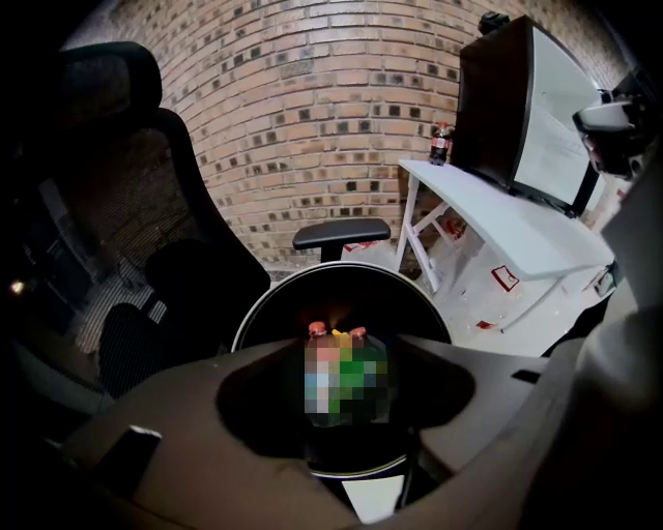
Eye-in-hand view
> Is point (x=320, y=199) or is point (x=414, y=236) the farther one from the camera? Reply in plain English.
I'd go with point (x=320, y=199).
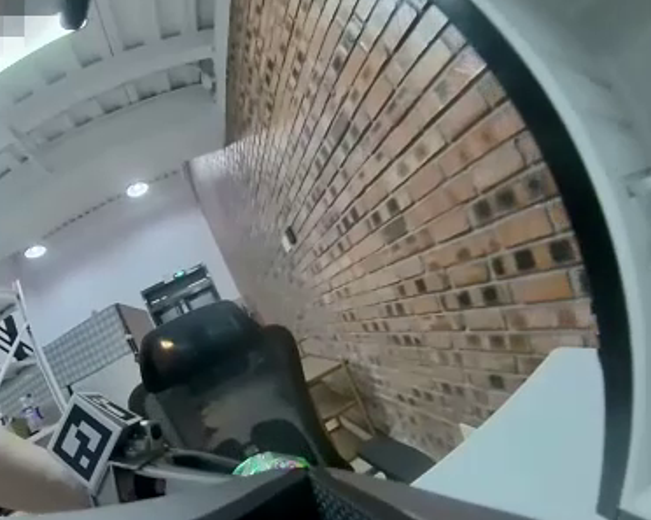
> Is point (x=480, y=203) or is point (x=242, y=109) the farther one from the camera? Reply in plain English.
I'd go with point (x=242, y=109).
